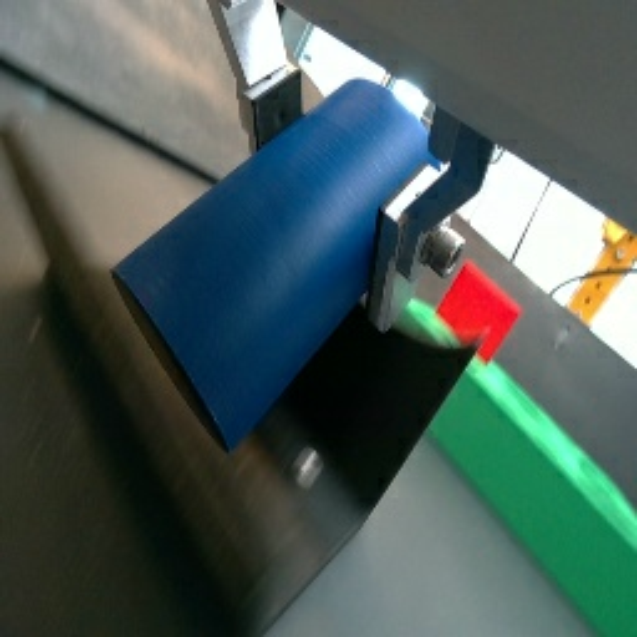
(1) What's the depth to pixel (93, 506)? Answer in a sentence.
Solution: I'd estimate 93 mm.
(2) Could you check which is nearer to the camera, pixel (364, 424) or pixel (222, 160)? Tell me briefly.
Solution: Should be pixel (364, 424).
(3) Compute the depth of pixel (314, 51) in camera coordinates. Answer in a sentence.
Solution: Pixel (314, 51) sits about 3644 mm away.
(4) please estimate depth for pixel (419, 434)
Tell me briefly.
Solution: Roughly 146 mm from the viewpoint.
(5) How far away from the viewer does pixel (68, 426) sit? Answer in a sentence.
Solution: It's about 104 mm away.
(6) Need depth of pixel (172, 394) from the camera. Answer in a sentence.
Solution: It's roughly 134 mm from the lens.
